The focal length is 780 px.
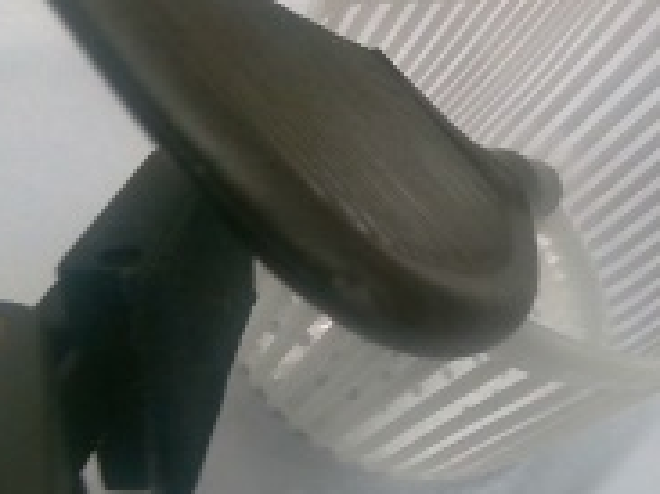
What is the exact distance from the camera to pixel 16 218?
0.630 feet

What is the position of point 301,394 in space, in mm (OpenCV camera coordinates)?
(-6, 32, 173)

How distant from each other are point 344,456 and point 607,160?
12.0cm

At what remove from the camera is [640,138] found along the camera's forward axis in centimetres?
21.8

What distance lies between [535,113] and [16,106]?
0.468 feet

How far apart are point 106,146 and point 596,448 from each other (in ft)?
0.526

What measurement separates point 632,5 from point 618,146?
43mm

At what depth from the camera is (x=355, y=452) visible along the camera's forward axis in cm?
17.6

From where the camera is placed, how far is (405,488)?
0.193 meters

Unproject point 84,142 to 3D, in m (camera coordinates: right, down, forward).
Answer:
(-0.062, -0.027, 0.209)

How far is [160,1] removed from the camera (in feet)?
0.192

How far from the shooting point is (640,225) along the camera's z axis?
0.222 m

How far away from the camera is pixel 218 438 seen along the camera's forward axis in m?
0.183

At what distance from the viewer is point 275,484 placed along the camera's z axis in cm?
18.2

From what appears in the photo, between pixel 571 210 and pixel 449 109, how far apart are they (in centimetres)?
6.0

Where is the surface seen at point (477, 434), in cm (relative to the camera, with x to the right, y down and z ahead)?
(3.0, 3.8, 15.4)

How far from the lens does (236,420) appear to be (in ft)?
0.613
